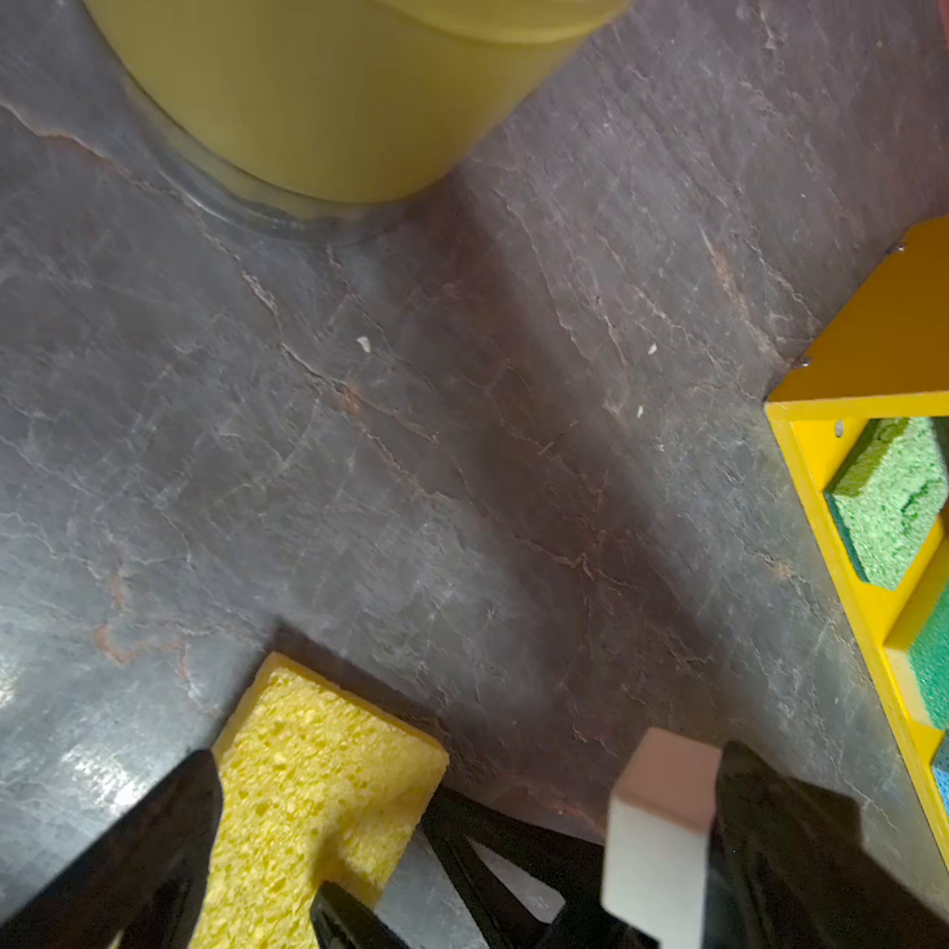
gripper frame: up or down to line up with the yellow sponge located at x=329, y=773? down
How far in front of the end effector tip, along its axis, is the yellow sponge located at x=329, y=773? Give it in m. around 0.056 metres
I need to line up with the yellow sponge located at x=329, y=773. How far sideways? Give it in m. 0.045 metres left
